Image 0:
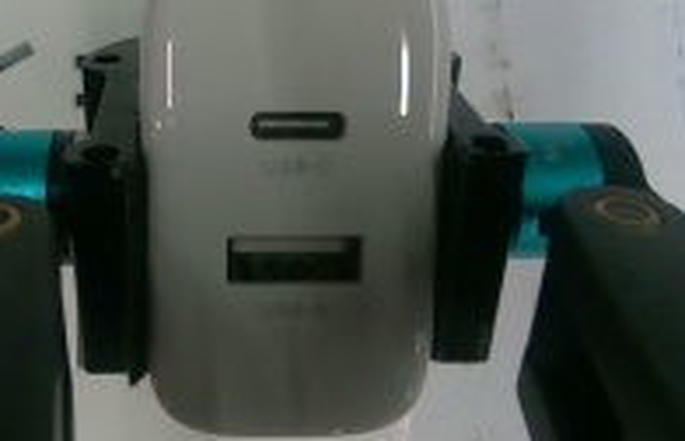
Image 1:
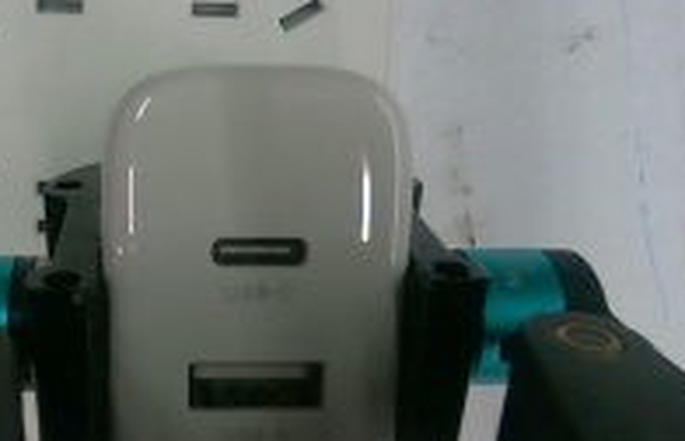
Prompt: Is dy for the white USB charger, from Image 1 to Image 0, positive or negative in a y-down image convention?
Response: negative

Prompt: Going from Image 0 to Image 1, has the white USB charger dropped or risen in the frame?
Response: dropped

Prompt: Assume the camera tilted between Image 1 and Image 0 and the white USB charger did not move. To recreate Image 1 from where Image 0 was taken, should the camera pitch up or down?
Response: up

